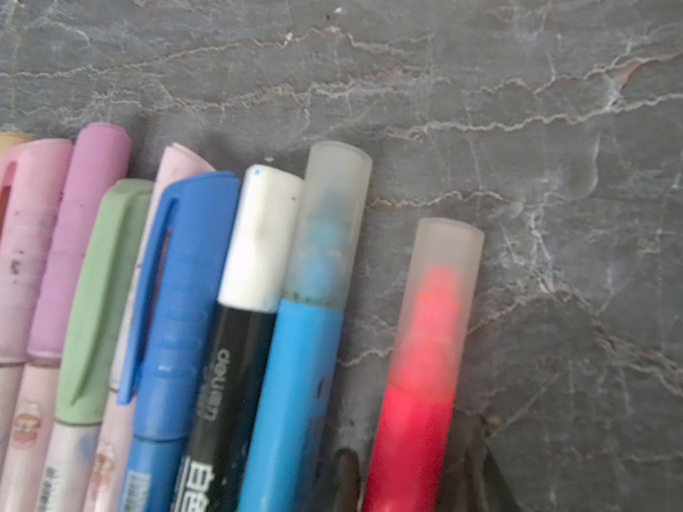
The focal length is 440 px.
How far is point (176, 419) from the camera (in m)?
0.091
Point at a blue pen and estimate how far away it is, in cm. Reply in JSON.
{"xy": [192, 225], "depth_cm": 9.7}
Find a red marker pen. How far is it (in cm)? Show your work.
Pixel: (416, 416)
Endpoints: (380, 419), (448, 431)
Apparent span = √((448 − 380)² + (431 − 419)²) = 69 px
Real span ≈ 1.3 cm
Depth = focal length × real span / apparent span = 440 × 1.3 / 69 = 8.3 cm
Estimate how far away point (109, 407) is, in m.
0.099
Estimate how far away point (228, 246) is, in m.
0.098
